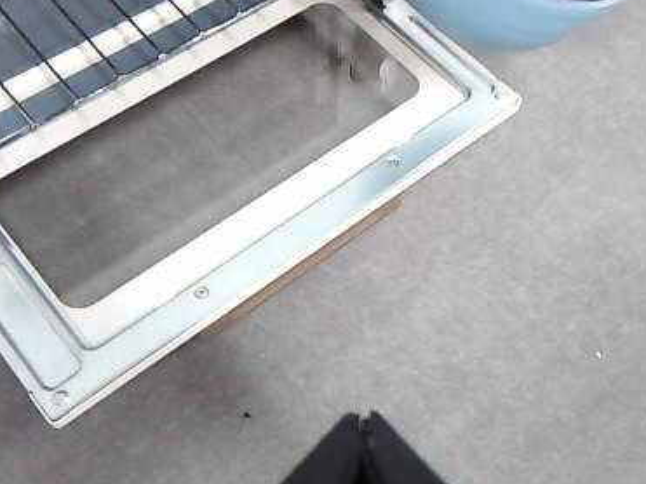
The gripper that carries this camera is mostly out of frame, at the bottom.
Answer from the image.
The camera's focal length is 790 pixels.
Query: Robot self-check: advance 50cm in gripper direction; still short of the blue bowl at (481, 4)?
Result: No.
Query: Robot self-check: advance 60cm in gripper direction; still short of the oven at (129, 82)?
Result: No.
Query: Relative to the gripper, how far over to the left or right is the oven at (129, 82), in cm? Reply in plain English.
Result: The lateral move that lines the hand up with the oven at (129, 82) is 13.0cm to the left.
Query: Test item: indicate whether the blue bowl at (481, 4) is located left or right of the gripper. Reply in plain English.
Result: To reach the blue bowl at (481, 4), the hand has to go right.
